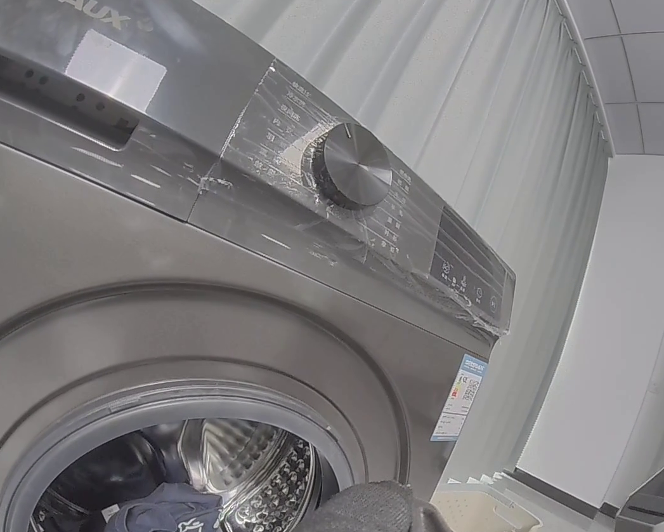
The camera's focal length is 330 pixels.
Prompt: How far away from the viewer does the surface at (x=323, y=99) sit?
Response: 23.1 cm

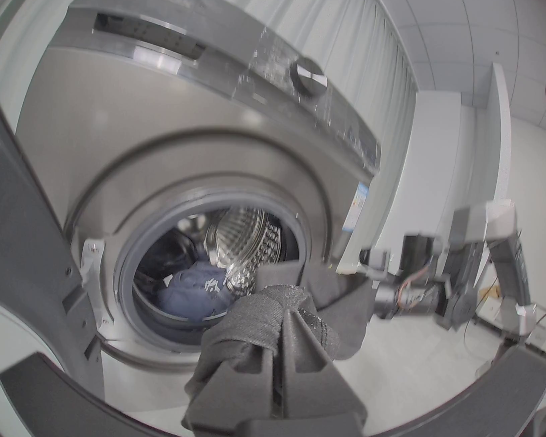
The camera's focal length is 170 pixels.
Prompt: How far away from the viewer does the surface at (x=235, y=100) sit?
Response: 16.3 cm

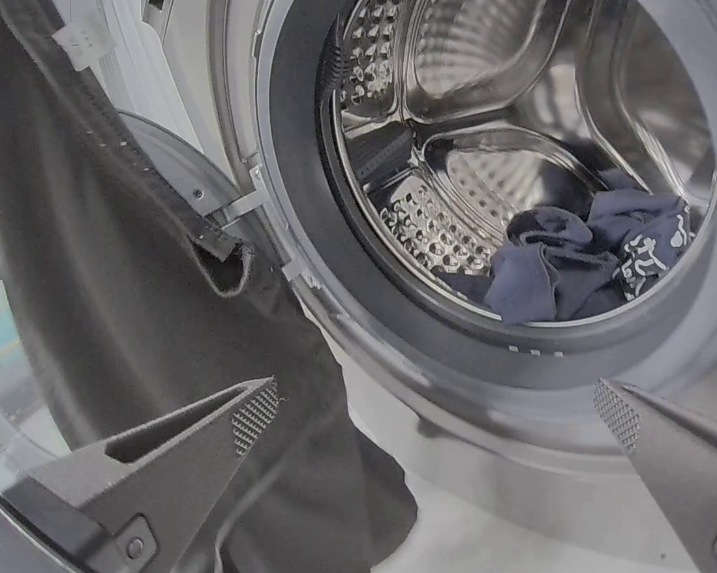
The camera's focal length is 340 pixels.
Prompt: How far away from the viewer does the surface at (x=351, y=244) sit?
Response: 33.0 cm

